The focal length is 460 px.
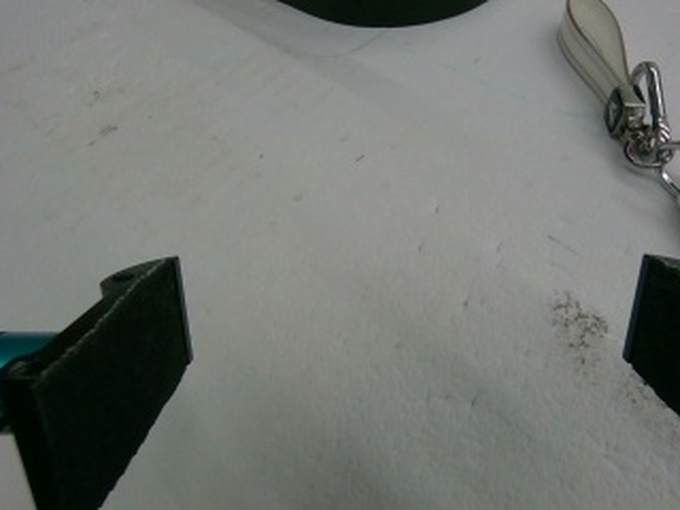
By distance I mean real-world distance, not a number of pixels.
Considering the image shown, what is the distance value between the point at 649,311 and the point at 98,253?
0.606ft

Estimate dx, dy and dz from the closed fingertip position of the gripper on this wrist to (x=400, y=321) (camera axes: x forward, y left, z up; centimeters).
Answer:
(4.4, -0.8, -1.6)

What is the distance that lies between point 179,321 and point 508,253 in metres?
0.120

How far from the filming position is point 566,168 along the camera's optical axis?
18.5 cm

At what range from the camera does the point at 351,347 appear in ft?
0.501

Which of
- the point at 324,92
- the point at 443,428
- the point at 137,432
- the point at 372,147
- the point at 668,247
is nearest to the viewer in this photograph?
the point at 137,432

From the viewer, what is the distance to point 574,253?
6.43 inches

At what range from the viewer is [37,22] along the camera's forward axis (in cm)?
29.8

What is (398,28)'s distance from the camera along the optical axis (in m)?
0.253

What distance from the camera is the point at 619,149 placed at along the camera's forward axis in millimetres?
189

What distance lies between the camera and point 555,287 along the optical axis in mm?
157

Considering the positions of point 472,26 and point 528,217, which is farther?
point 472,26

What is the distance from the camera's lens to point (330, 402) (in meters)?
0.143

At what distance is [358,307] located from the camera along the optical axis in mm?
161

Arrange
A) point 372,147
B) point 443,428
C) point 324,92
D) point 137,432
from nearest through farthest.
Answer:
1. point 137,432
2. point 443,428
3. point 372,147
4. point 324,92

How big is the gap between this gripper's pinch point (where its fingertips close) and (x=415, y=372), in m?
0.047

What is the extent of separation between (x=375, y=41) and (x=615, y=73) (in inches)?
4.70

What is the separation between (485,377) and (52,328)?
0.497 feet

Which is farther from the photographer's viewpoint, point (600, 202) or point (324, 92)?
point (324, 92)

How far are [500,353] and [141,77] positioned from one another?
228 millimetres

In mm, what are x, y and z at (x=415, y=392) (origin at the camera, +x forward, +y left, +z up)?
(142, -23, -42)

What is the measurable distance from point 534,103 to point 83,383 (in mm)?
210

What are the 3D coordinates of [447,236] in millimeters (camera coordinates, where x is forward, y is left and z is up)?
(173, -41, 7)

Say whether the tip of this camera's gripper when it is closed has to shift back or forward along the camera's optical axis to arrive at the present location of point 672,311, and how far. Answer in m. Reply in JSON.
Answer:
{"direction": "back", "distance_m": 0.031}

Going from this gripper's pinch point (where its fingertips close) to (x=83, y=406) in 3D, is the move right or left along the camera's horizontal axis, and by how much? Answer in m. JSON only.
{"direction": "left", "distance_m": 0.048}

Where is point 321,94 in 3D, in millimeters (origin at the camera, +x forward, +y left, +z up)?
(227, 9, 79)

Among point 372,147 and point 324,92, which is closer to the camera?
point 372,147
